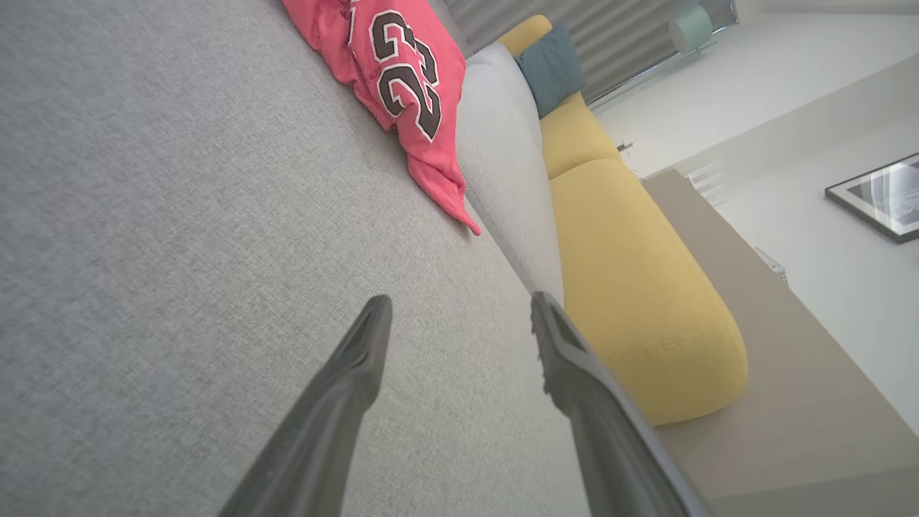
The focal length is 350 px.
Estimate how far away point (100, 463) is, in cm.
10.5
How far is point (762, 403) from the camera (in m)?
0.796
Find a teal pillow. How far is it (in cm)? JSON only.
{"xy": [547, 62], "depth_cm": 243.3}
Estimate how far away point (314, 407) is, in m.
0.067
